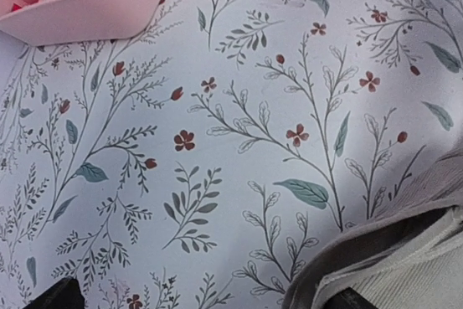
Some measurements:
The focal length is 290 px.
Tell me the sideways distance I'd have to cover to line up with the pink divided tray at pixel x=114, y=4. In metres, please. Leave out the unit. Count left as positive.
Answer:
0.069
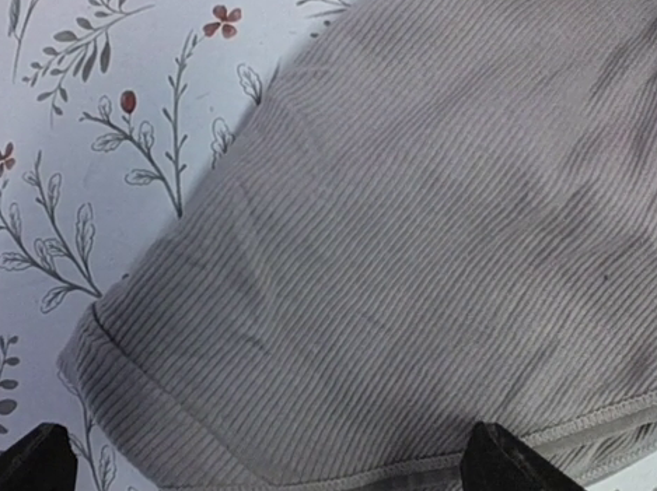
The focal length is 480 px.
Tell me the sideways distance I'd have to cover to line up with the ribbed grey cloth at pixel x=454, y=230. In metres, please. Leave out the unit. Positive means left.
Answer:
-0.042
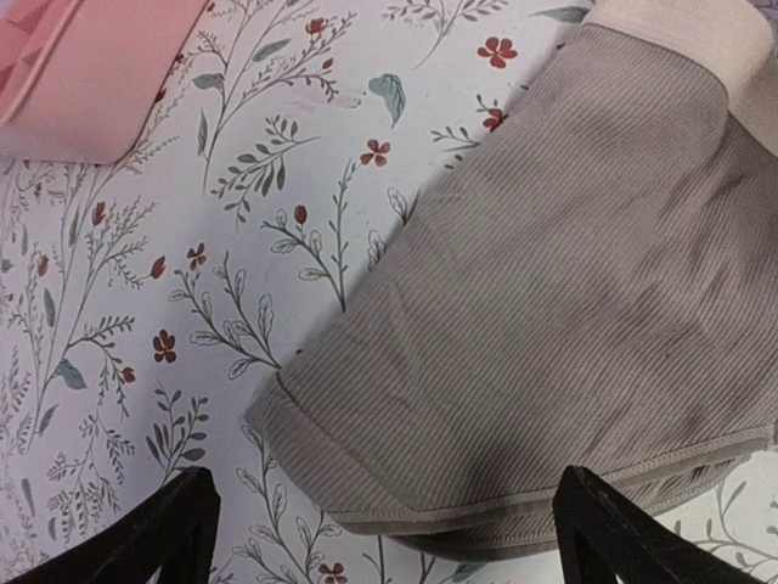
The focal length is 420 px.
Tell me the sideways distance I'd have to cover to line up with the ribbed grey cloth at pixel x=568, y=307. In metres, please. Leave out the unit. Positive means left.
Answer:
-0.055
